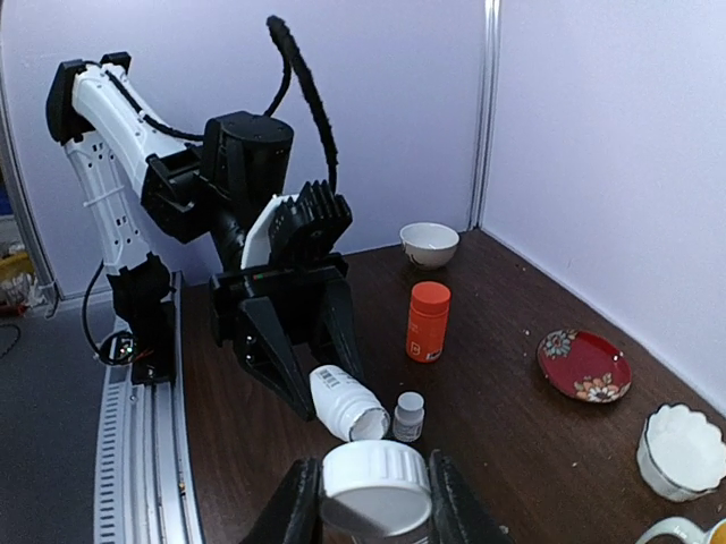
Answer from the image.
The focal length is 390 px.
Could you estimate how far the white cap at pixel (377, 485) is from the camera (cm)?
~7.5 cm.
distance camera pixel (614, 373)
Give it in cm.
~48.6 cm.
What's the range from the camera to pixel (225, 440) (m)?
~0.411 m.
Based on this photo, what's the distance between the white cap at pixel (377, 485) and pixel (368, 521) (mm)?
~16 mm.
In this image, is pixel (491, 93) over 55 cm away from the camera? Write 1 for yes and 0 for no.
1
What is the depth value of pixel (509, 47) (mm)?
~731 mm.
